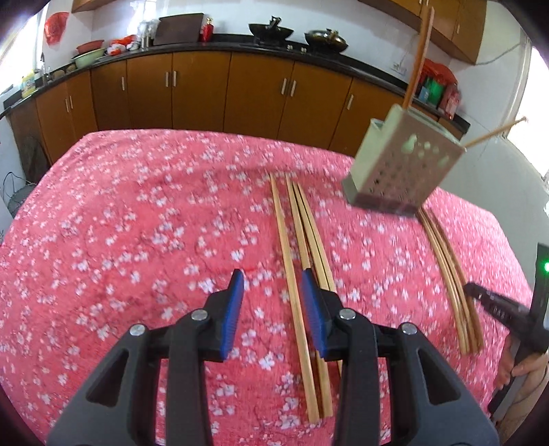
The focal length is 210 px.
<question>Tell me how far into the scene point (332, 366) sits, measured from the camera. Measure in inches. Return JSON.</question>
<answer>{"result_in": 5.2}</answer>
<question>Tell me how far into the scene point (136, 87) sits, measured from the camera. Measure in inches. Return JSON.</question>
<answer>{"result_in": 39.6}</answer>
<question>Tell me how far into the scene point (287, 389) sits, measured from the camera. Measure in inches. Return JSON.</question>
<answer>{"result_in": 4.6}</answer>
